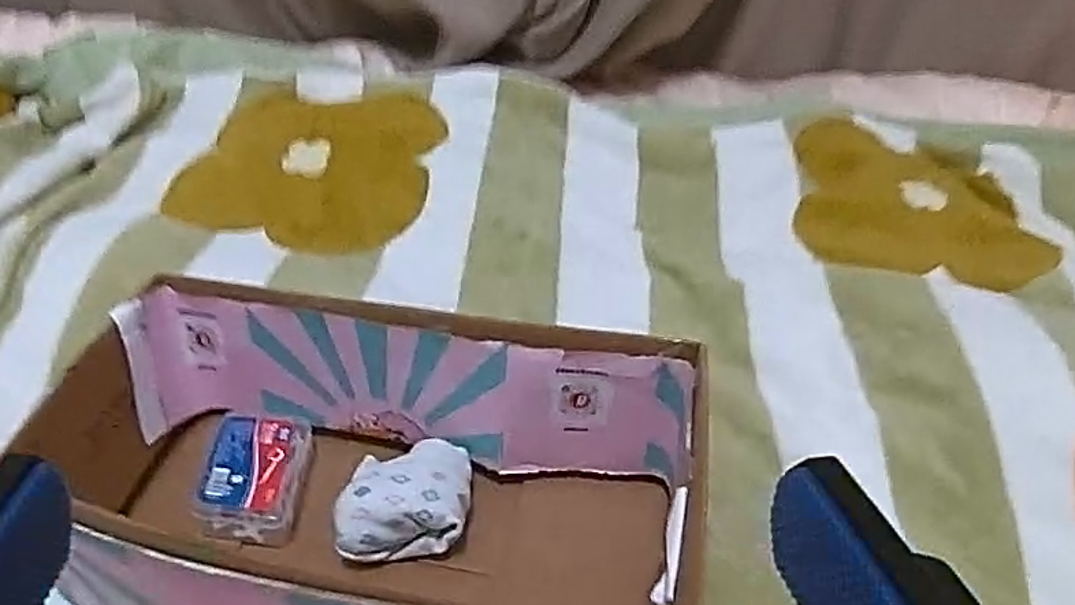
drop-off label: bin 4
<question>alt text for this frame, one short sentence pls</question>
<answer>An open cardboard box holding a small plastic case and a bundled patterned cloth sits on a striped floral blanket.</answer>
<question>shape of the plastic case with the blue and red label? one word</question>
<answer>rectangular</answer>
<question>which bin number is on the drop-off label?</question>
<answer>bin 4</answer>
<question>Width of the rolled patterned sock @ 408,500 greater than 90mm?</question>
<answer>no</answer>
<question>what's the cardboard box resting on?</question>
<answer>a striped blanket</answer>
